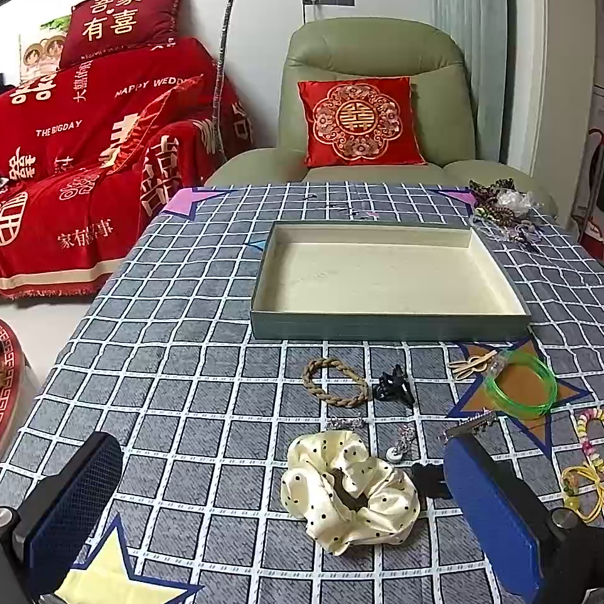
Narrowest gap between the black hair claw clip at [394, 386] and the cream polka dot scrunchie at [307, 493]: 73mm
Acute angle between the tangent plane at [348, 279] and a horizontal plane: 0 degrees
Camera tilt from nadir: 54 degrees
